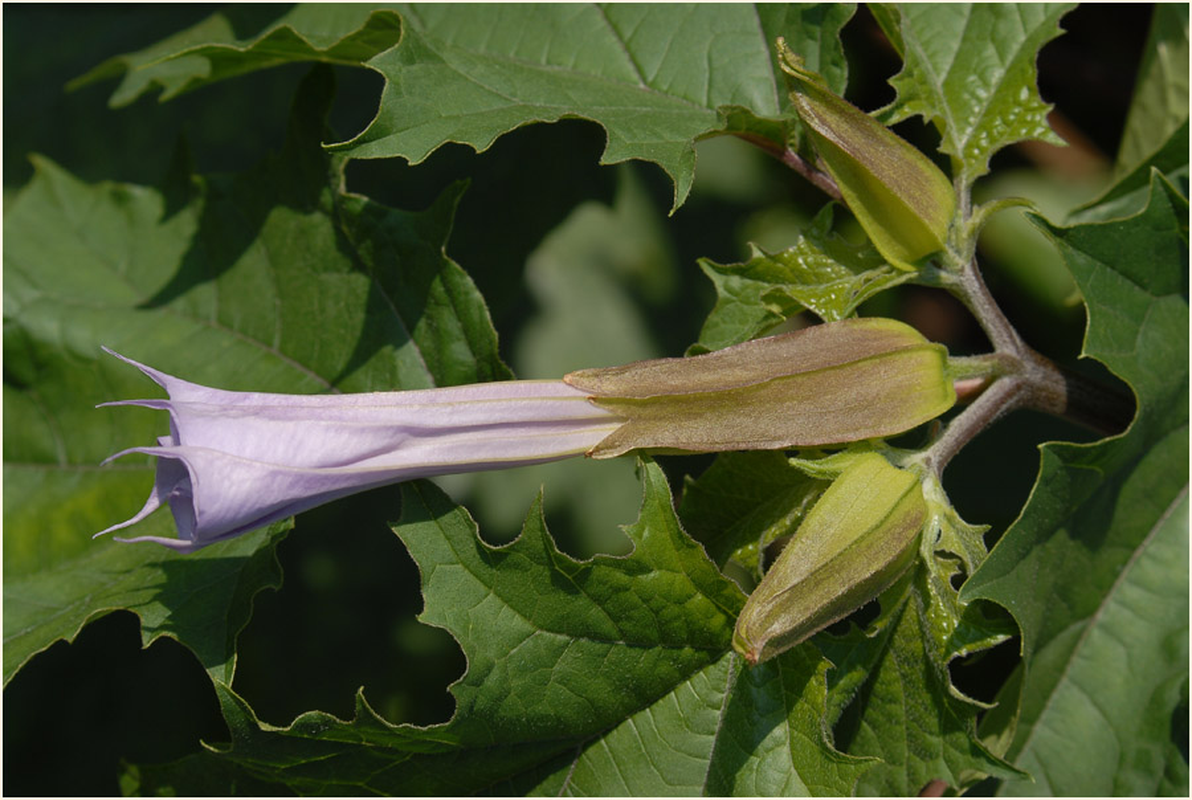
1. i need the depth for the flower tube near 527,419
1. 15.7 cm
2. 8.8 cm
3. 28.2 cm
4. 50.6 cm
1. 15.7 cm
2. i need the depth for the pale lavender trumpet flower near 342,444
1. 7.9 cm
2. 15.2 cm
2. 15.2 cm
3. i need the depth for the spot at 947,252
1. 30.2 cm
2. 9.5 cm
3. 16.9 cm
3. 16.9 cm
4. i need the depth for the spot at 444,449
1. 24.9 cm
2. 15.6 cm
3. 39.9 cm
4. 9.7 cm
2. 15.6 cm
